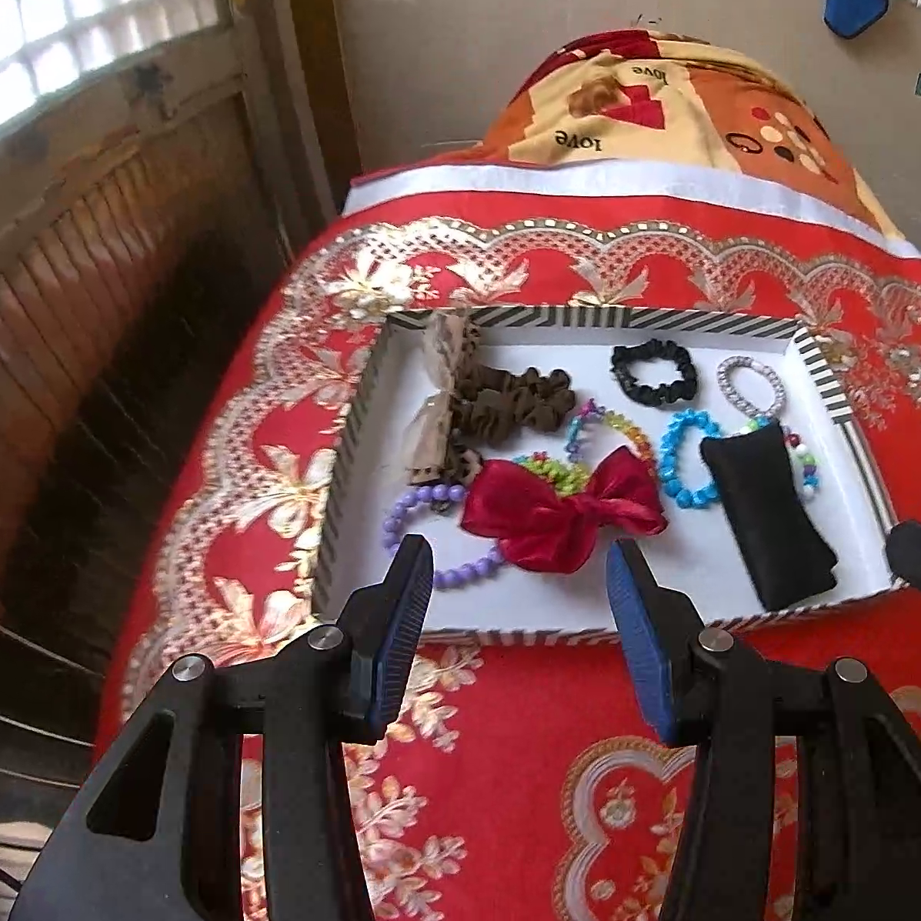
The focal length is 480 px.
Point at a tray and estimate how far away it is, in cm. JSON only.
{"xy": [696, 558], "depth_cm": 25.1}
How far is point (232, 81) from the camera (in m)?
0.383
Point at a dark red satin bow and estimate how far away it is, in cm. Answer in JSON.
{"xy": [542, 530], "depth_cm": 22.5}
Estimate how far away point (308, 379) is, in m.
0.348
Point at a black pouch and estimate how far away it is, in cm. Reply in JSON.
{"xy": [790, 561], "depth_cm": 21.7}
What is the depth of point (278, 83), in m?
0.471
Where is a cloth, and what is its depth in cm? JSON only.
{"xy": [521, 797], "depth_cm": 17.8}
